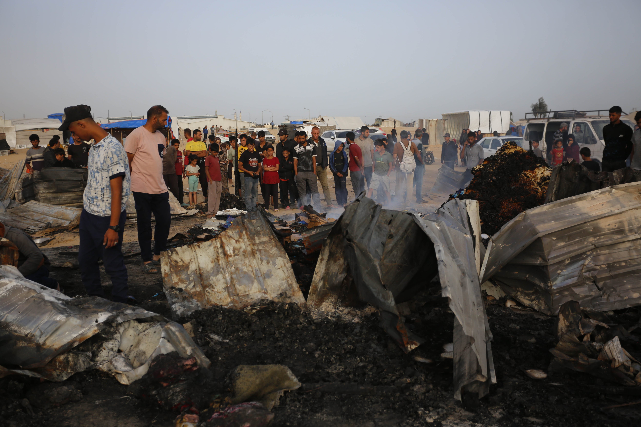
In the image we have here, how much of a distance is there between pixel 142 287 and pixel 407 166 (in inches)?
276

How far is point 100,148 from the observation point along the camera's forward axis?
10.5 feet

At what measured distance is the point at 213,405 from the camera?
2340mm

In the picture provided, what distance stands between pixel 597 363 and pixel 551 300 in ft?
3.61

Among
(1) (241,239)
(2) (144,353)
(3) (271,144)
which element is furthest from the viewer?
(3) (271,144)

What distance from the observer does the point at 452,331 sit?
3.24m

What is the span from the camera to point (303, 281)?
3.96 metres

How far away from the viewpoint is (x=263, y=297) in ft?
11.8

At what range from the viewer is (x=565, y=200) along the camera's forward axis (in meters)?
3.79

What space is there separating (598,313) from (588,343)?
872 millimetres

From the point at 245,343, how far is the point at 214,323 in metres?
0.38

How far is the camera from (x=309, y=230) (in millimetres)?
4430

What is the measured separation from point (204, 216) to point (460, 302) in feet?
24.7

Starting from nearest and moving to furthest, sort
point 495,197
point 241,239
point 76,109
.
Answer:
point 76,109
point 241,239
point 495,197

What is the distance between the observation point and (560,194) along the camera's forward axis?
466 centimetres

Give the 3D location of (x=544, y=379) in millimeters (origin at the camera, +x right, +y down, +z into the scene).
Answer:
(1468, 1086, 2627)

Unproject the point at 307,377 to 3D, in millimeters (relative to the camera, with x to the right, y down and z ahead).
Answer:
(-87, 1099, 2686)

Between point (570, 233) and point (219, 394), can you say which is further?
point (570, 233)

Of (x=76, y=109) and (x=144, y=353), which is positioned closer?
(x=144, y=353)

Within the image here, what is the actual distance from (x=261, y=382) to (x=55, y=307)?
1.47m

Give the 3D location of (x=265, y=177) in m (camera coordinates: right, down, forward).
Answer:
(-1.24, -0.81, 9.01)

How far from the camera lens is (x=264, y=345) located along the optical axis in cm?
309

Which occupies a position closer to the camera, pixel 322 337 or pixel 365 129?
pixel 322 337
